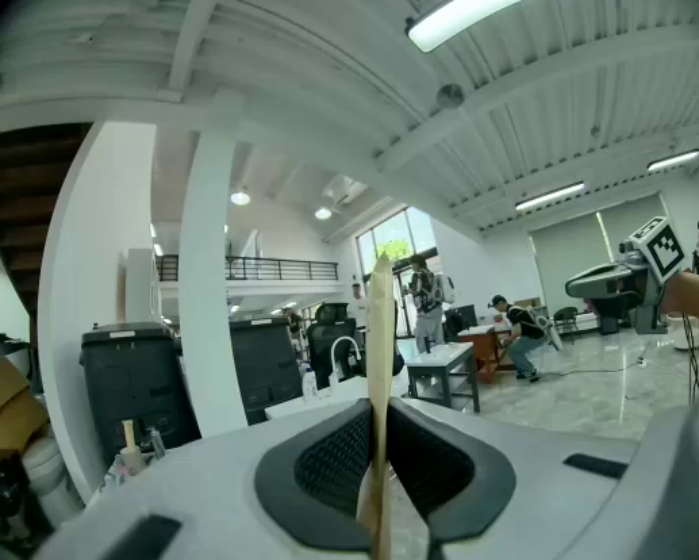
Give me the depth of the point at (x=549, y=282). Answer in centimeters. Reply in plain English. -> The distance from the camera to the point at (x=549, y=282) is 335.0 centimeters.
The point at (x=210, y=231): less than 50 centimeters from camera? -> No
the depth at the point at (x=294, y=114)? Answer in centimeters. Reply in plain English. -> The depth of the point at (x=294, y=114) is 146.5 centimeters.
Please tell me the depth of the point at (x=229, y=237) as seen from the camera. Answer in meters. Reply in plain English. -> The point at (x=229, y=237) is at a depth of 6.058 meters.
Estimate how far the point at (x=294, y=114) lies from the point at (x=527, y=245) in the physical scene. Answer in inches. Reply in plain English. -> Between the point at (x=527, y=245) and the point at (x=294, y=114), the distance is 199.0 inches.
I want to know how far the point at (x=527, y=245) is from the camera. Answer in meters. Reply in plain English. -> The point at (x=527, y=245) sits 3.681 meters from the camera.
